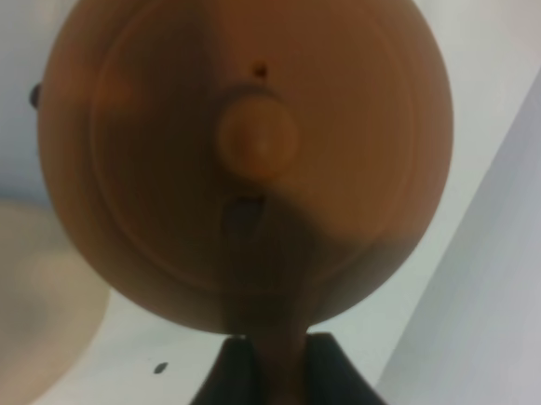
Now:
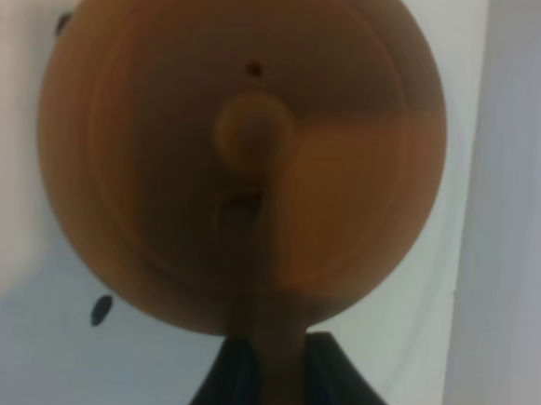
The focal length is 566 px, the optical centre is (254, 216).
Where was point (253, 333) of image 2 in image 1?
on the gripper
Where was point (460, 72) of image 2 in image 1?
out of view
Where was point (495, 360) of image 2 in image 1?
out of view
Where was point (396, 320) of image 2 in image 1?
[527, 17]
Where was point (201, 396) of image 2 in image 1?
on the gripper
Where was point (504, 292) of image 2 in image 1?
out of view
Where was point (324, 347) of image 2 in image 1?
on the gripper
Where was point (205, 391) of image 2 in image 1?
on the gripper
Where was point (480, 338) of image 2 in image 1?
out of view
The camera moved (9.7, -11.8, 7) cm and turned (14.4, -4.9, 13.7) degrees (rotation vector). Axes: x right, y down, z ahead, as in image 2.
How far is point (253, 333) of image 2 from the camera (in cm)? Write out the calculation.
Same point in image 1: it moves with the camera, so can't triangulate
Estimated depth ≈ 11.4 cm
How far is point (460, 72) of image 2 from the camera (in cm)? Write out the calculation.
Same point in image 1: out of view, so can't triangulate
Estimated depth ≈ 25.8 cm
